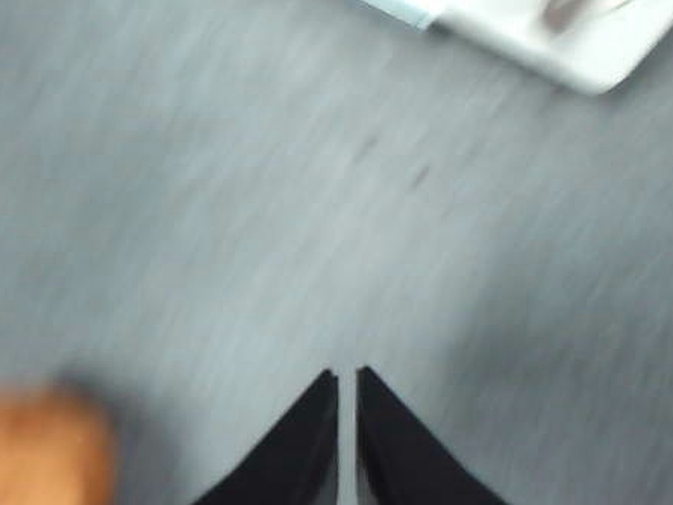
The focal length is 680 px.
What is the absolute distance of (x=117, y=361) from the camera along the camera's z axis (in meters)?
0.235

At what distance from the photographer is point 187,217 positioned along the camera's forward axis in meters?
0.253

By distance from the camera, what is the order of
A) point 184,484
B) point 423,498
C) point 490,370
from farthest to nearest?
point 490,370, point 184,484, point 423,498

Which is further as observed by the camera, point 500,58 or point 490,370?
point 500,58

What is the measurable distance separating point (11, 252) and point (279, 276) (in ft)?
0.310

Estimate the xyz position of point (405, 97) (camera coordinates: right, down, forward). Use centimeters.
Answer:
(2.8, -6.3, 27.7)

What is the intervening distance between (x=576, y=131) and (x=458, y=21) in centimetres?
6.6

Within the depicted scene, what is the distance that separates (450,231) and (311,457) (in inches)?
7.14

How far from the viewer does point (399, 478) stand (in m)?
0.084

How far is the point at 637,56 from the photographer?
0.234 metres

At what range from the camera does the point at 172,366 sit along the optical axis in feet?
0.774

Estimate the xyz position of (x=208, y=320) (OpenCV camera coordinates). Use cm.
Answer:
(-4.5, 2.4, 24.2)

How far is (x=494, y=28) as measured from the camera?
0.827 ft

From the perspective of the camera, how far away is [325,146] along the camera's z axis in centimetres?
26.7

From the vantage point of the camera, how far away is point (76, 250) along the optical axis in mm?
246

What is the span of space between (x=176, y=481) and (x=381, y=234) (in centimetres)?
11.1

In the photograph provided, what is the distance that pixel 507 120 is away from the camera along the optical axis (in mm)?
278

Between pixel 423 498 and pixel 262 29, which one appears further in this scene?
pixel 262 29

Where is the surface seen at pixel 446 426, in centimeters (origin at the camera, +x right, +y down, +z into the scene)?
(3.8, 6.0, 23.7)

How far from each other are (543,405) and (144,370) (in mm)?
138

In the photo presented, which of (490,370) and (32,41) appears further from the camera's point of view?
(32,41)

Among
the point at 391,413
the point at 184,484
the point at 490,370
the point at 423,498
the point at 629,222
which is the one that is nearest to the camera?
the point at 423,498

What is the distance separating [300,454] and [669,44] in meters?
0.281
